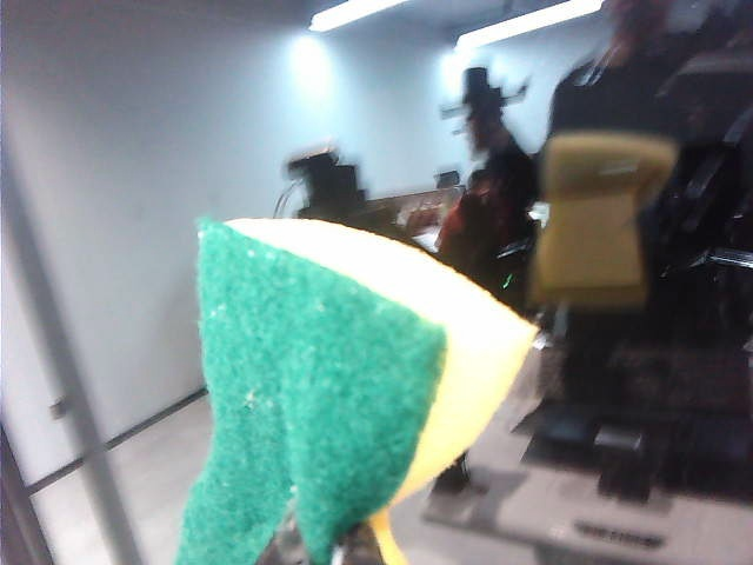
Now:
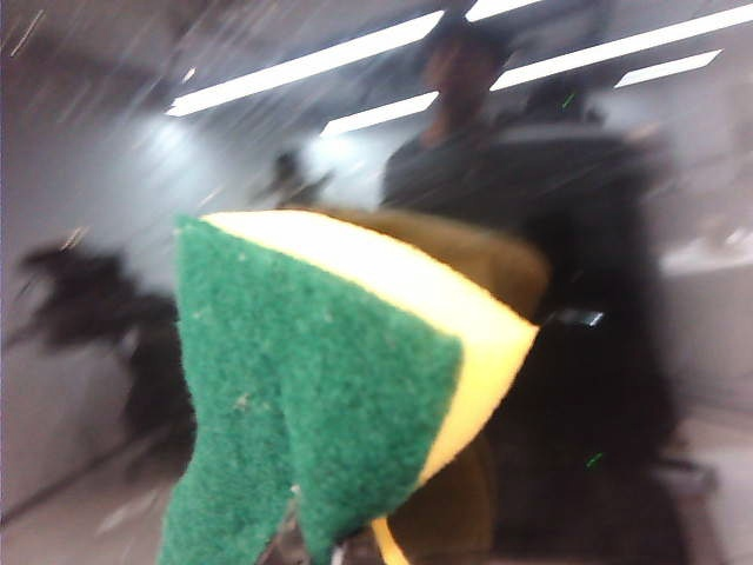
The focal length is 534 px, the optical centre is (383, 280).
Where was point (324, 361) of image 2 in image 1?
moved
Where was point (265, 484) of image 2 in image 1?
moved
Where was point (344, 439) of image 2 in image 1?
moved
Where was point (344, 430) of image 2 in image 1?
moved
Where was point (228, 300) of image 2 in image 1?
moved
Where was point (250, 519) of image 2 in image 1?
moved
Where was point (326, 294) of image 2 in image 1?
moved
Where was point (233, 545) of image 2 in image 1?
moved
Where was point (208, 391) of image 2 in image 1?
moved
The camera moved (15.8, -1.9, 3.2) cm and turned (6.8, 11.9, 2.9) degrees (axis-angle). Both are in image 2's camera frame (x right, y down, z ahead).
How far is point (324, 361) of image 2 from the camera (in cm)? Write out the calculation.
In image 1: it moved, so can't triangulate
Depth by eye ~ 8.8 cm
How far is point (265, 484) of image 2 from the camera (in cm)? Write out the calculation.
In image 1: it moved, so can't triangulate
Depth by eye ~ 9.9 cm
